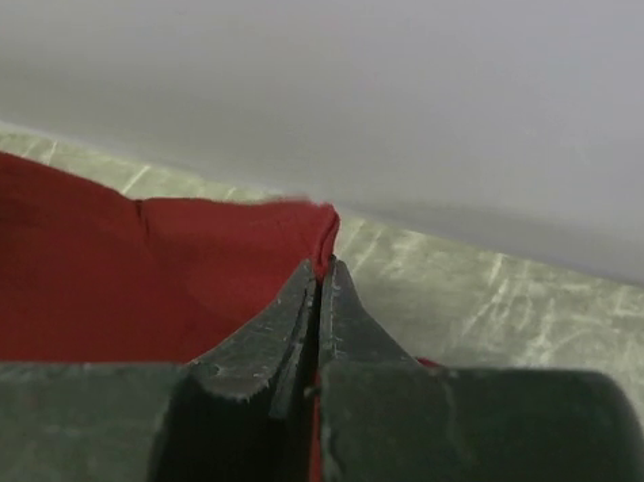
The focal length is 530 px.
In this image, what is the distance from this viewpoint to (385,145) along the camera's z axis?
346 mm

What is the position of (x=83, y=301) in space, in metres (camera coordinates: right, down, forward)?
(-0.153, 0.038, 0.350)

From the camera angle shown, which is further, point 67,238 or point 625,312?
point 625,312

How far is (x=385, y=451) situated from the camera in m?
0.031

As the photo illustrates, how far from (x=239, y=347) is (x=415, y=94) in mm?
236

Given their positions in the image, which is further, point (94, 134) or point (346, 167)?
point (94, 134)

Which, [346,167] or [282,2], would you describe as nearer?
[282,2]

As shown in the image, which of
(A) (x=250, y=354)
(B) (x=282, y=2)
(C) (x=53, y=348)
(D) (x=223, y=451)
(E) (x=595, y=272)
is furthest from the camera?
(E) (x=595, y=272)

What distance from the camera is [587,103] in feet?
0.856

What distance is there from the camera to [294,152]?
390 millimetres

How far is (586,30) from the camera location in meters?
0.223

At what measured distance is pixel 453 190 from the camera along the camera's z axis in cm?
37.2

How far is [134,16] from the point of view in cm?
30.3

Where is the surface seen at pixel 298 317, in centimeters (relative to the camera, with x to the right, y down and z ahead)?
(-0.4, 1.4, 10.2)

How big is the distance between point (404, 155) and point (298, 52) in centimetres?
10.2

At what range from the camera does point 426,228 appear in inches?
17.13

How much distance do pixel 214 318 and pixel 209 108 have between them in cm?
14.4

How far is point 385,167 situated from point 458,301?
0.414ft

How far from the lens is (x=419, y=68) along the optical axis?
0.273 m

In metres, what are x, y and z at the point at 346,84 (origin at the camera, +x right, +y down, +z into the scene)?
(0.014, -0.090, 0.302)

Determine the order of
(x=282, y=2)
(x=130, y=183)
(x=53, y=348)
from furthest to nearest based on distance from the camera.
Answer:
1. (x=130, y=183)
2. (x=53, y=348)
3. (x=282, y=2)

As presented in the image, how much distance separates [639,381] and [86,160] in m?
0.488
